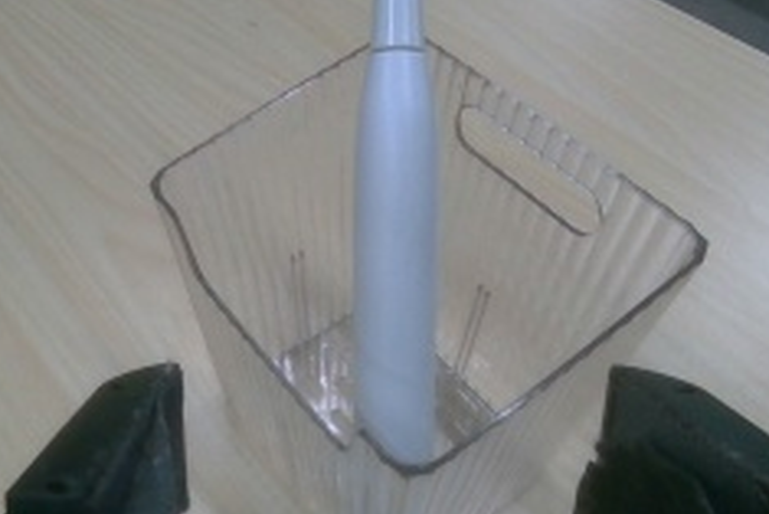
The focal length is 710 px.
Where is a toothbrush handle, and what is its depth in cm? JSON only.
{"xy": [397, 266], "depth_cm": 19.2}
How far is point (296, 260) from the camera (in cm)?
24.4
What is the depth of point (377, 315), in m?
0.196
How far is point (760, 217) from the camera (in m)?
0.325
